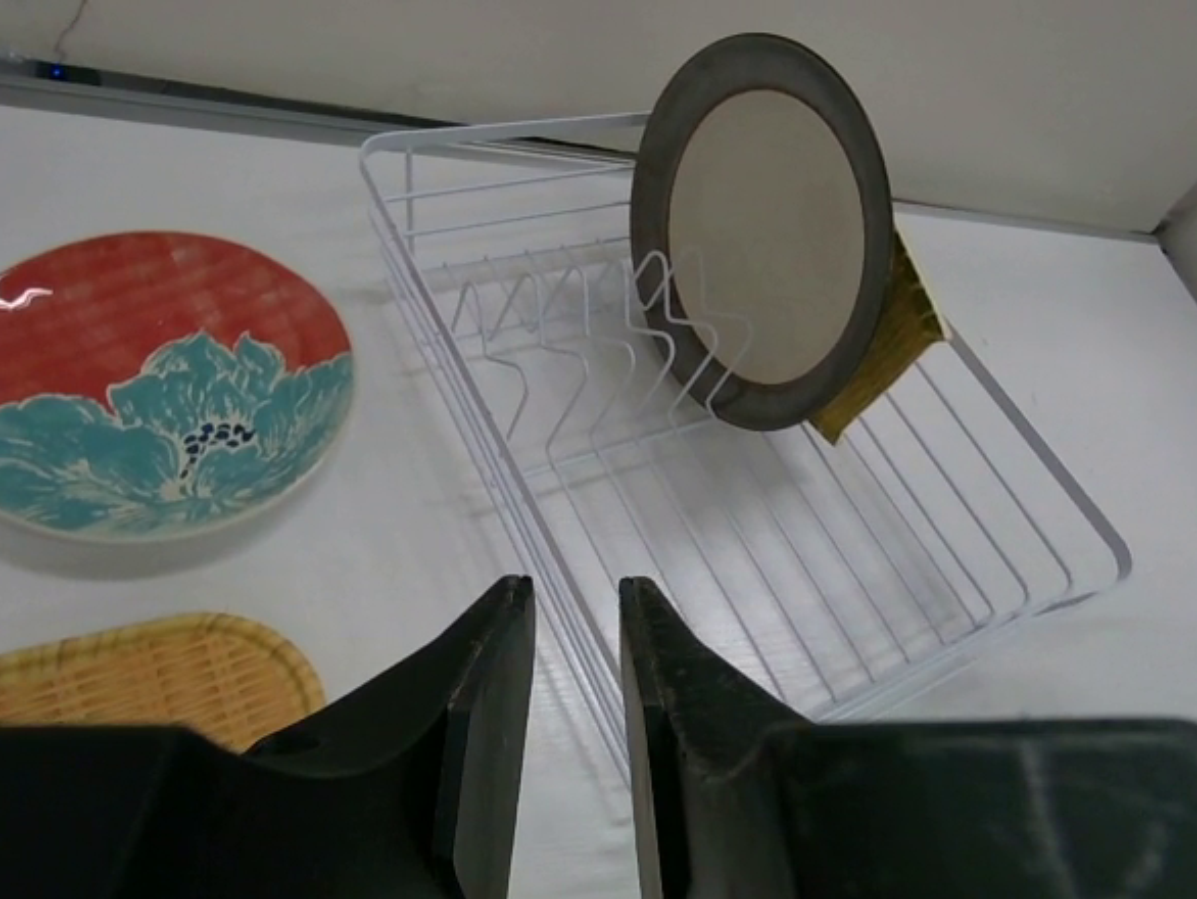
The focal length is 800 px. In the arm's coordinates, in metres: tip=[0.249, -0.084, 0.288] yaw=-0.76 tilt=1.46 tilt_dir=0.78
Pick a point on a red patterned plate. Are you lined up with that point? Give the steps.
Red patterned plate: at (146, 383)
Spot straight below the gripper: (452, 842)
Offset right in the picture: about -0.197 m
Offset up in the picture: about 0.233 m
Picture right, in the arm's axes = (cos(yaw), sin(yaw)) = (cos(-0.76), sin(-0.76)) = (0.725, -0.689)
Picture up, in the arm's axes = (-sin(yaw), cos(yaw)) = (0.689, 0.725)
Move = offset right * picture right + offset up * picture up = -0.197 * (0.725, -0.689) + 0.233 * (0.689, 0.725) = (0.018, 0.305) m
New position = tip + move = (0.249, -0.084) + (0.018, 0.305) = (0.267, 0.221) m
Length of the move = sqrt(0.018^2 + 0.305^2) = 0.306 m
Lined up (within 0.02 m)? 0.306 >= 0.02, so no
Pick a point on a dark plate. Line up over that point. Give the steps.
Dark plate: at (758, 193)
Spot straight below the gripper: (452, 842)
Offset right in the picture: about 0.125 m
Offset up in the picture: about 0.314 m
Picture right, in the arm's axes = (cos(yaw), sin(yaw)) = (cos(-0.76), sin(-0.76)) = (0.725, -0.689)
Picture up, in the arm's axes = (-sin(yaw), cos(yaw)) = (0.689, 0.725)
Move = offset right * picture right + offset up * picture up = 0.125 * (0.725, -0.689) + 0.314 * (0.689, 0.725) = (0.307, 0.142) m
New position = tip + move = (0.249, -0.084) + (0.307, 0.142) = (0.556, 0.058) m
Length of the move = sqrt(0.307^2 + 0.142^2) = 0.338 m
Lined up before the move (within 0.02 m)? 0.338 >= 0.02, so no
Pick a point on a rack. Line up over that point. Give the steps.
Rack: at (846, 571)
Spot straight below the gripper: (452, 842)
Offset right in the picture: about 0.238 m
Offset up in the picture: about 0.174 m
Picture right, in the arm's axes = (cos(yaw), sin(yaw)) = (cos(-0.76), sin(-0.76)) = (0.725, -0.689)
Picture up, in the arm's axes = (-sin(yaw), cos(yaw)) = (0.689, 0.725)
Move = offset right * picture right + offset up * picture up = 0.238 * (0.725, -0.689) + 0.174 * (0.689, 0.725) = (0.292, -0.038) m
New position = tip + move = (0.249, -0.084) + (0.292, -0.038) = (0.541, -0.122) m
Length of the move = sqrt(0.292^2 + (-0.038)^2) = 0.294 m
Lined up before the move (within 0.02 m)? 0.294 >= 0.02, so no
